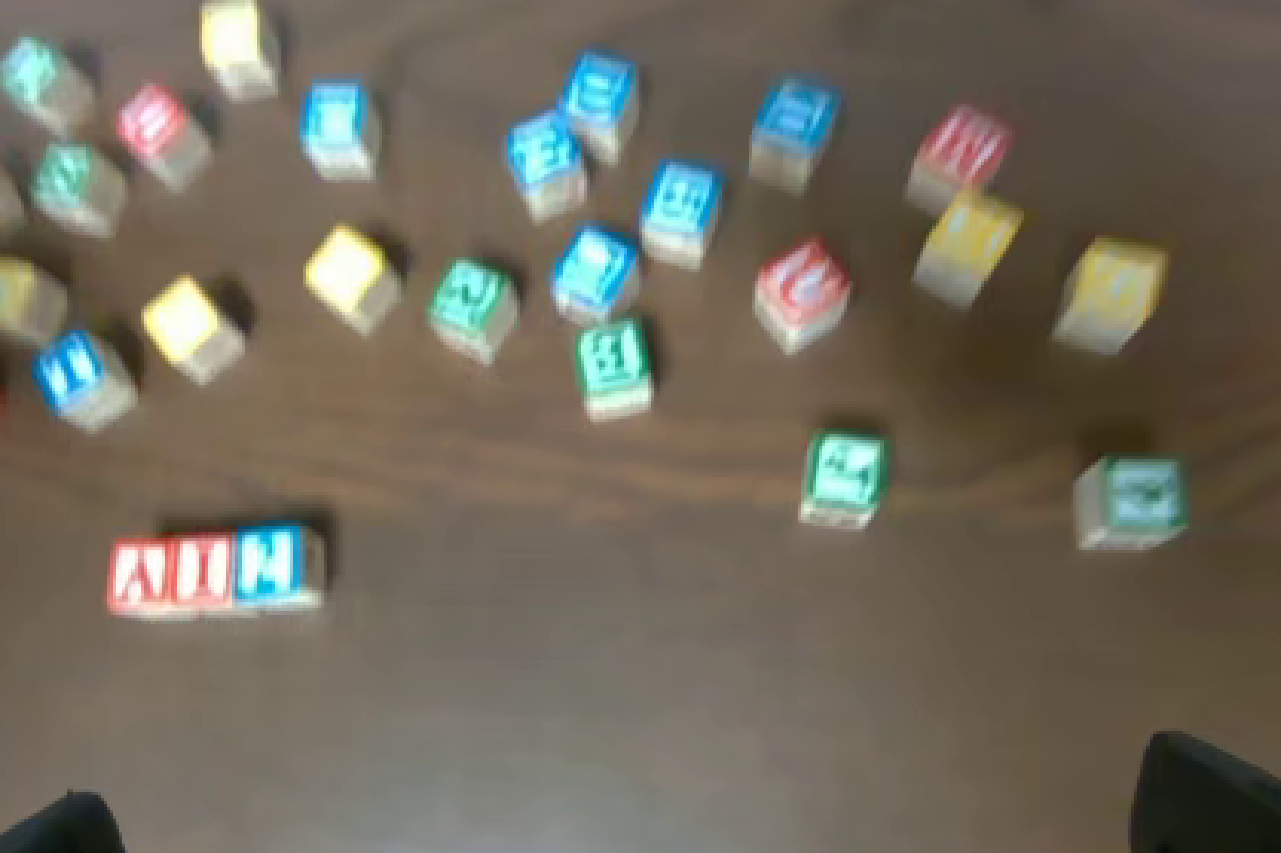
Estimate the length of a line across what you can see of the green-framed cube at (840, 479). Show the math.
Physical size ≈ 3.3 cm
Opposite edges: (804, 475), (886, 486)
Size in the image = sqrt((886 - 804)^2 + (486 - 475)^2) = 83 px
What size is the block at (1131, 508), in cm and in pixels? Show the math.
Physical size ≈ 3.7 cm
Opposite edges: (1131, 457), (1131, 548)
Size in the image = 548 - 457 = 91 px
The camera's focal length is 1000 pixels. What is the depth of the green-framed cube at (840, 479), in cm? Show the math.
Depth = focal length * physical size / size in the image = 1000 * 3.3 / 83 = 39.8 cm
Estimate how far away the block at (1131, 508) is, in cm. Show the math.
Depth = focal length * physical size / size in the image = 1000 * 3.7 / 91 = 40.7 cm
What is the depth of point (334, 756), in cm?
44.0
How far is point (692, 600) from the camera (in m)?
0.437
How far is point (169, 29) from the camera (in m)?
0.558
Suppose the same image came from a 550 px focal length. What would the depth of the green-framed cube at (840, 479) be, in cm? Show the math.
Depth = focal length * physical size / size in the image = 550 * 3.3 / 83 = 21.9 cm
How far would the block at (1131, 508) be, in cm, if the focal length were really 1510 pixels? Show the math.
Depth = focal length * physical size / size in the image = 1510 * 3.7 / 91 = 61.4 cm
